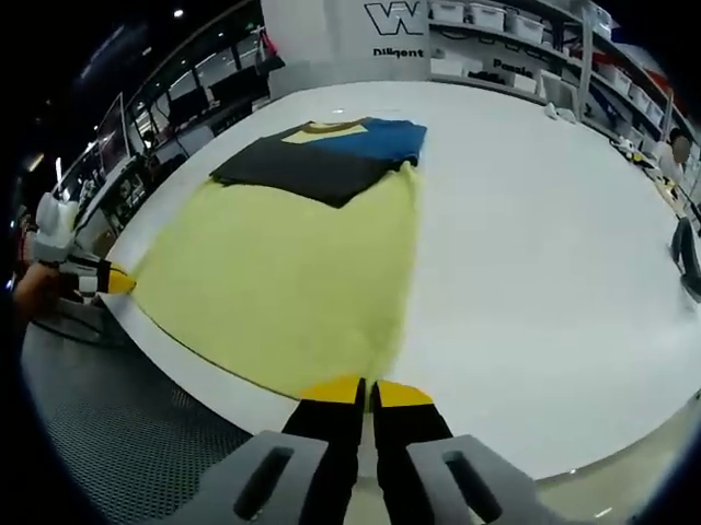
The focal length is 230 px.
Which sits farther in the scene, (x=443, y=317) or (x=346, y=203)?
(x=346, y=203)

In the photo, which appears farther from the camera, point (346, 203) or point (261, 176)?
point (261, 176)

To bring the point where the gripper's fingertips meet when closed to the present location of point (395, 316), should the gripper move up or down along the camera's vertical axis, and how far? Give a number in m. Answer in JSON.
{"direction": "up", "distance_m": 0.029}

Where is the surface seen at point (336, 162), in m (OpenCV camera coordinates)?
(-0.033, -0.139, 0.262)

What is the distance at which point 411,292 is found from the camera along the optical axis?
0.491 feet

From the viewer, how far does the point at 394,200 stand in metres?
0.21

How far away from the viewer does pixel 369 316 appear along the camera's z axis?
14.3 cm

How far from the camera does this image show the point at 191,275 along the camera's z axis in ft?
0.61

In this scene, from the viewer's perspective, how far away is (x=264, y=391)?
4.77 inches

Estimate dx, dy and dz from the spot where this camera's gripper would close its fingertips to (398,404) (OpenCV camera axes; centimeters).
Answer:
(0.3, -0.2, -4.4)

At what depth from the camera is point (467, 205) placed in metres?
0.20

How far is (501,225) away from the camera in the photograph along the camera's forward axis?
0.18m

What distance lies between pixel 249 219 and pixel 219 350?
14.3 centimetres

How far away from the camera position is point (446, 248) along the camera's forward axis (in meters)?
0.17

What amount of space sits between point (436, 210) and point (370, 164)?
0.343 feet

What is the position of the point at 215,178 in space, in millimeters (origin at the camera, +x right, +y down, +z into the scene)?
(-257, -166, 317)

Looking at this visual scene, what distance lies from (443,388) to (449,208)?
0.502ft

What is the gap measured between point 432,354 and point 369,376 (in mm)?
38

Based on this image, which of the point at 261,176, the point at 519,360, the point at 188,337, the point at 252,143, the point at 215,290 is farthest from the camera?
the point at 252,143

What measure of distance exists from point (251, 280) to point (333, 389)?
0.393ft

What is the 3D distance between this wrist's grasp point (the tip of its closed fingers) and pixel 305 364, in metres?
0.05

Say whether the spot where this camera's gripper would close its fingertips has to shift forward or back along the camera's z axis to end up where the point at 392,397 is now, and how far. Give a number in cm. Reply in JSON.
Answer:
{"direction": "back", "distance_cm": 3.9}

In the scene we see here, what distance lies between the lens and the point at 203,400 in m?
0.12

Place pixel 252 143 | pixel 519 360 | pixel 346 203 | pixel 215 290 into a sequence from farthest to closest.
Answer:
pixel 252 143, pixel 346 203, pixel 215 290, pixel 519 360

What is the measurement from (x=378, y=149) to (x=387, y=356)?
0.25 metres

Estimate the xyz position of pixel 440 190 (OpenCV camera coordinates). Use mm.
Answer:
(78, -83, 211)

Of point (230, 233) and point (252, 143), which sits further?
point (252, 143)
